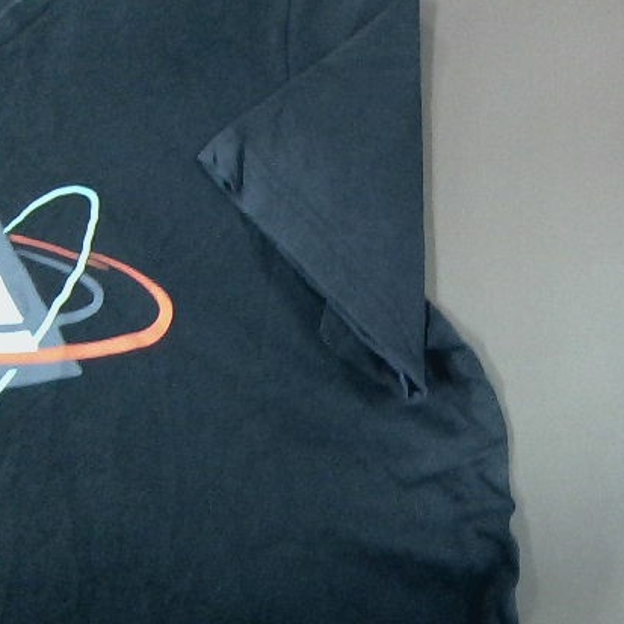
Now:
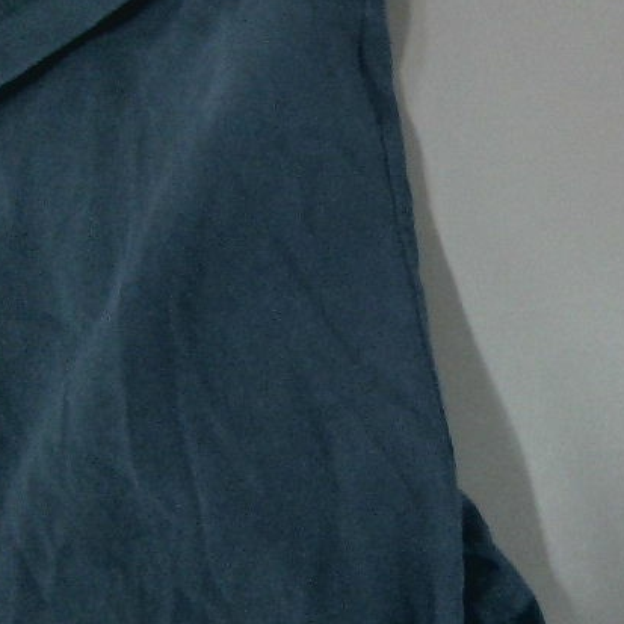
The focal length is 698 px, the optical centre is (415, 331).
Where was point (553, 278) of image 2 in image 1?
[536, 161]
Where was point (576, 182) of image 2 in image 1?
[551, 117]
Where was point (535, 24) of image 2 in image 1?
[539, 38]
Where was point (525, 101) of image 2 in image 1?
[530, 74]
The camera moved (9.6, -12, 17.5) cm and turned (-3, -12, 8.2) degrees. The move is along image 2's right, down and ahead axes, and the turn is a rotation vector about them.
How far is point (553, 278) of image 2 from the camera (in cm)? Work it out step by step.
Same point in image 1: (536, 161)
Lens distortion: small
Corrected for the turn = (536, 161) rotated by (3, 12, -8.2) degrees = (666, 83)
Shift in y = 83 - 278 = -195 px
Pixels from centre = 83 - 331 = -248 px
Depth = (focal length × move down - pixels from centre × move ahead) / shift = (698 × (-12) - (-248) × 17.5) / (-195) = (-8376 - (-4340)) / (-195) = -4036 / (-195) = 20.7 cm
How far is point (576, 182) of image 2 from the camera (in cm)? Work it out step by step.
Same point in image 1: (551, 117)
Lens distortion: small
Corrected for the turn = (551, 117) rotated by (3, 12, -8.2) degrees = (677, 32)
Shift in y = 32 - 182 = -150 px
Pixels from centre = 32 - 331 = -299 px
Depth = (focal length × move down - pixels from centre × move ahead) / shift = (698 × (-12) - (-299) × 17.5) / (-150) = (-8376 - (-5232.5)) / (-150) = -3143.5 / (-150) = 21.0 cm
